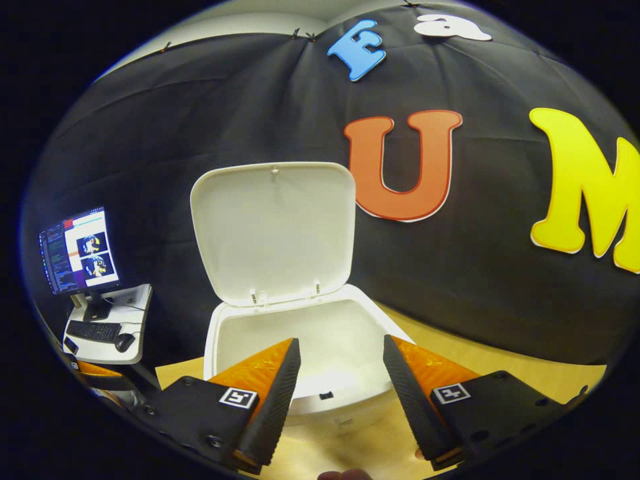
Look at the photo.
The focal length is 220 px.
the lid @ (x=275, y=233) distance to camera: 9.7 inches.
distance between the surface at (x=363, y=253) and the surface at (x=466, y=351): 16.7 inches.
